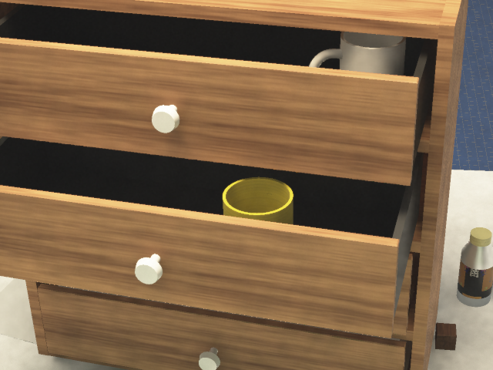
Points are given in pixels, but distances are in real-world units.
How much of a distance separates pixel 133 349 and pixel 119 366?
2.22 inches

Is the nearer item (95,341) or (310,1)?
(310,1)

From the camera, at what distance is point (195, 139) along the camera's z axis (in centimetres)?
99.8

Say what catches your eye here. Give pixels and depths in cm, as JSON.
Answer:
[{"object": "bottle", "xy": [476, 269], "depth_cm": 140.3}]

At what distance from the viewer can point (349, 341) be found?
1193 mm

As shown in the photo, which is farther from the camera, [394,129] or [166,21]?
[166,21]

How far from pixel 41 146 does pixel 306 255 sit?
443 millimetres

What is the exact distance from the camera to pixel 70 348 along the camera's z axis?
1.333 m

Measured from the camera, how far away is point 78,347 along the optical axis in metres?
1.327

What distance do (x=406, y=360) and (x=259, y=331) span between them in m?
0.197

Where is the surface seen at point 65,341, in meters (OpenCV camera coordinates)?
(-0.244, 0.211, 1.328)

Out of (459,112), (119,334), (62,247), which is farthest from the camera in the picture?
(459,112)

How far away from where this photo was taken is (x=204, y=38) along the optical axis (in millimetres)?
1187

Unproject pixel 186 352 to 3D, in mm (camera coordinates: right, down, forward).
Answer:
(-77, 217, 1277)

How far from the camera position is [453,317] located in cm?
142.0

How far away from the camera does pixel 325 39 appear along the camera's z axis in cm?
114.5

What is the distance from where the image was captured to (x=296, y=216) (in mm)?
1148

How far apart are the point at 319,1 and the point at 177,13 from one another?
0.491ft
